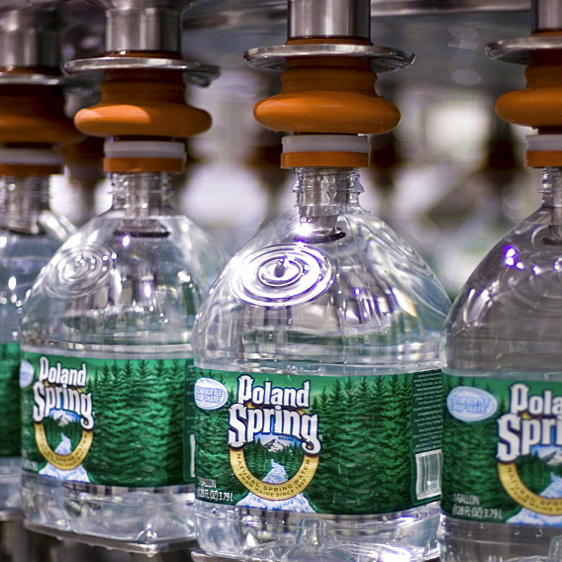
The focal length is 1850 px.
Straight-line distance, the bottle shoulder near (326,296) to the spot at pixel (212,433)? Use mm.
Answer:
115 millimeters
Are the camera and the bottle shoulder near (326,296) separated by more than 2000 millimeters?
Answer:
no
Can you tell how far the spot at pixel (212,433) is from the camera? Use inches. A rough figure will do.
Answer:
47 inches
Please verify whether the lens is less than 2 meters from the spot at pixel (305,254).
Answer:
yes
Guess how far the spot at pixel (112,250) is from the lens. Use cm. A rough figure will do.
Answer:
134 centimeters
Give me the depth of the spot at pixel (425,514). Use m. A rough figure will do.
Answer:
1.20 meters
